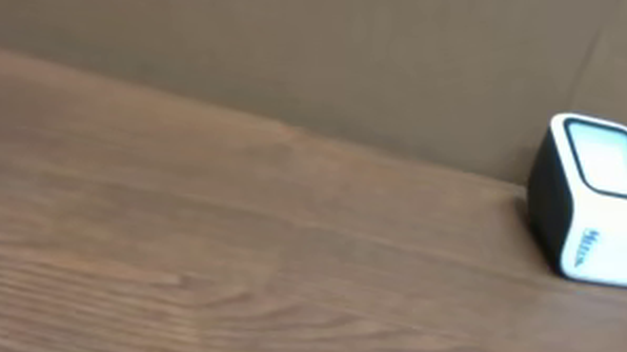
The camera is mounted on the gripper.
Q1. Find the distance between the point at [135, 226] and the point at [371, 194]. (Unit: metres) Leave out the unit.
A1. 0.187

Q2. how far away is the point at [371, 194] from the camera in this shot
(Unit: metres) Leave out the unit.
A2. 0.542

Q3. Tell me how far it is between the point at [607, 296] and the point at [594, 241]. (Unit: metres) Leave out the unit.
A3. 0.045

